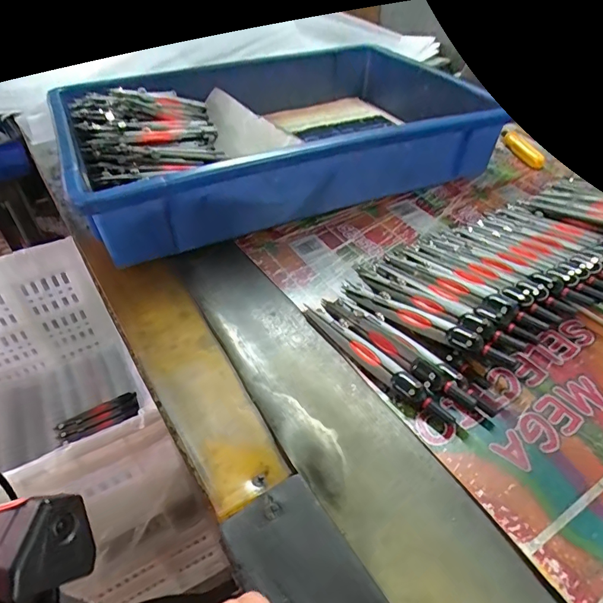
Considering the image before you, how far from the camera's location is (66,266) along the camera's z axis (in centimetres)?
58.8

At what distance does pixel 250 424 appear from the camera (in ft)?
0.84

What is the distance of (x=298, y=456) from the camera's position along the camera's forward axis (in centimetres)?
24.0

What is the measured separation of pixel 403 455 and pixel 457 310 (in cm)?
10.8

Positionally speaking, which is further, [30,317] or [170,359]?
[30,317]

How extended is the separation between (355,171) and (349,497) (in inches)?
11.07

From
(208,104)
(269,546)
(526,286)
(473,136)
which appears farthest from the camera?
(208,104)

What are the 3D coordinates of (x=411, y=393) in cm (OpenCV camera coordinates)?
(6.6, 5.5, 25.9)

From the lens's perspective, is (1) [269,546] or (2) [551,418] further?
(2) [551,418]

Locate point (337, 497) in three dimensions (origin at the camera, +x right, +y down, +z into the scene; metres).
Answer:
(0.019, 0.102, 0.226)

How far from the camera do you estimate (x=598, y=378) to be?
27.9 centimetres

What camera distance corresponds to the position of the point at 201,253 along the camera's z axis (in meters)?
0.37

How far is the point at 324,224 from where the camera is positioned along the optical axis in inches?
16.14

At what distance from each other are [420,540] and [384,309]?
0.15m

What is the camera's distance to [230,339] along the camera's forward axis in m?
0.30

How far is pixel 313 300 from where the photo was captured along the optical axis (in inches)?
13.13

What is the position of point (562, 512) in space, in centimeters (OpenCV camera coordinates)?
(13.3, 10.7, 22.0)

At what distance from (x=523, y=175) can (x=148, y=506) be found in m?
0.53

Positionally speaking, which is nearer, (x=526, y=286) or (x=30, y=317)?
(x=526, y=286)

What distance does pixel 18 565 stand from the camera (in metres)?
0.14

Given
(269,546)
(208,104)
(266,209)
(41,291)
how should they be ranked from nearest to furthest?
(269,546)
(266,209)
(208,104)
(41,291)

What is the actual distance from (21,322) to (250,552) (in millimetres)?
557

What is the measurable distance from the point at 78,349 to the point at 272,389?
0.55m
